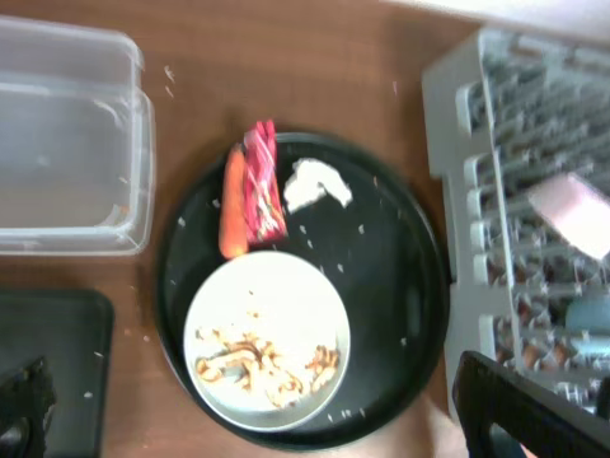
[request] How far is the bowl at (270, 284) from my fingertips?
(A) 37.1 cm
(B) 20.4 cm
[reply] (A)
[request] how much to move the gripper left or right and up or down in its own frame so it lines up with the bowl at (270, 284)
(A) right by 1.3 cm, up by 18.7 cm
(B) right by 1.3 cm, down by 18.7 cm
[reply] (B)
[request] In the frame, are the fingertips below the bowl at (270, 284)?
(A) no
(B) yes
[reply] (B)
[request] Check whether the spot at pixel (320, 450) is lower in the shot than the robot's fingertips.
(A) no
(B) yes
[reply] (B)
